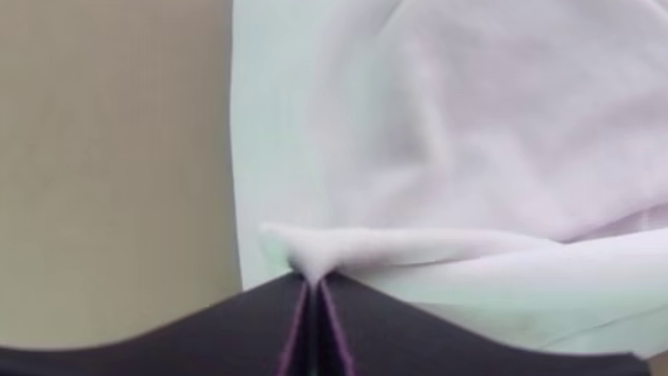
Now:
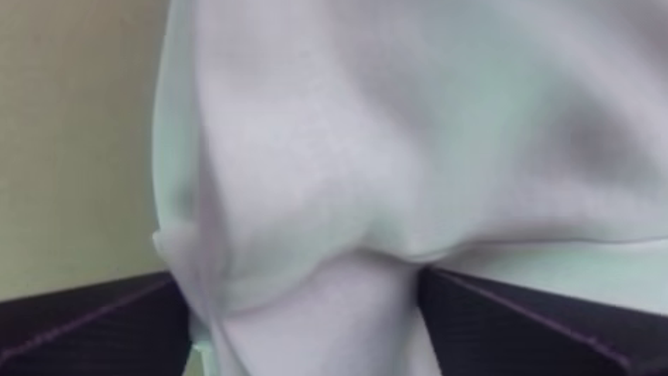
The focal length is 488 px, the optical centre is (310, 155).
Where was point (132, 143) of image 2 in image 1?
[217, 96]
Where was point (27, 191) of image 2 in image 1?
[157, 129]
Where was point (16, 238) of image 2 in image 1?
[148, 158]
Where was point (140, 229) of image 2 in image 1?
[224, 142]
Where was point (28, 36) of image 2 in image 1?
[156, 47]
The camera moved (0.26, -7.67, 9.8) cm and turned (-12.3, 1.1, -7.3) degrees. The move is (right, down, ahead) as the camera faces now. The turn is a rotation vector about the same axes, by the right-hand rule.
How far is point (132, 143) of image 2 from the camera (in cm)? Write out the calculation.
Match in image 1: (217, 96)
Lens distortion: too large to triangulate
Depth by eye ~ 11.2 cm
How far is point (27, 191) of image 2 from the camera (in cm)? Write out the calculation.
Match in image 1: (157, 129)
Lens distortion: too large to triangulate
Depth by eye ~ 11.1 cm
